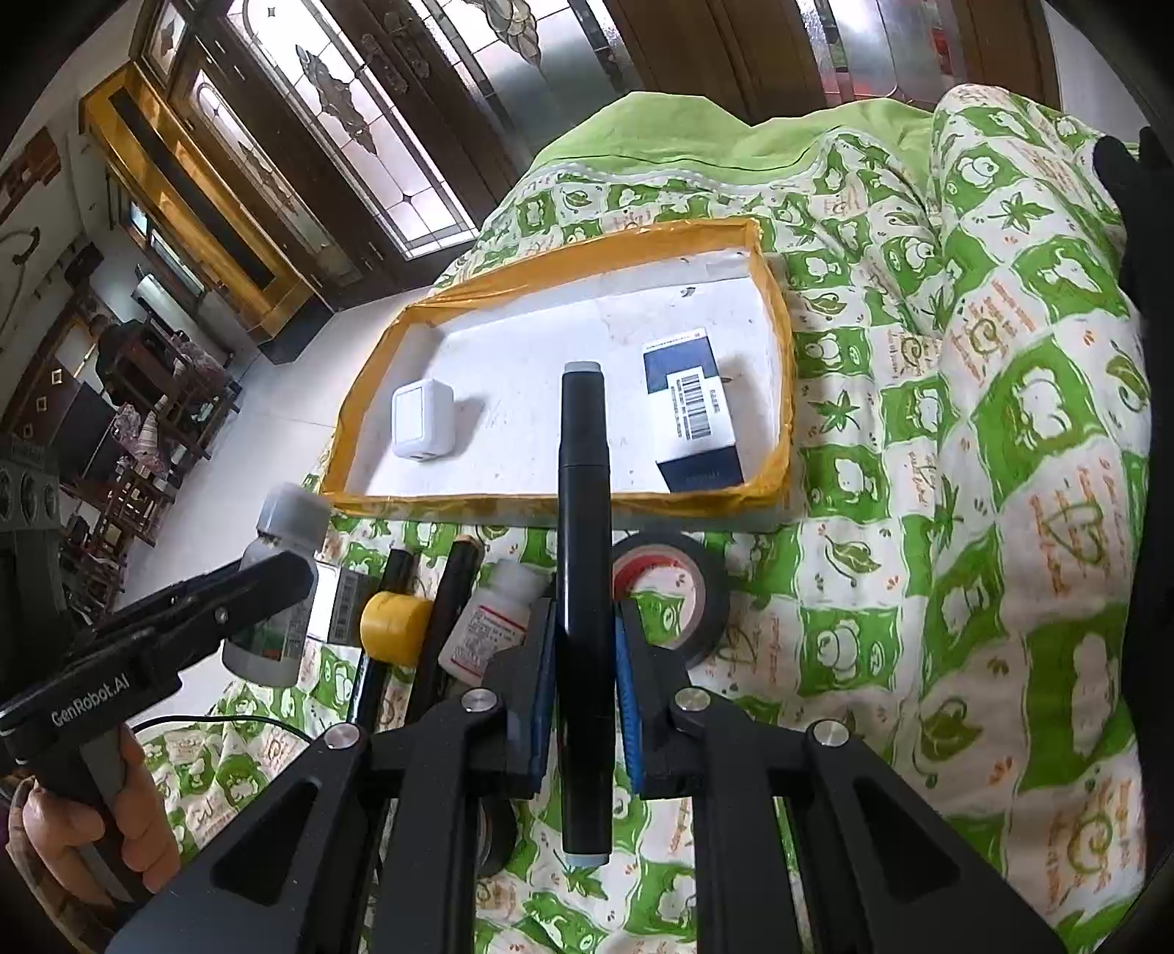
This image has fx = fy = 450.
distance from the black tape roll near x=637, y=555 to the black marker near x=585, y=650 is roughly 9 cm
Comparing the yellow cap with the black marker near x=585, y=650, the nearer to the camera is the black marker.
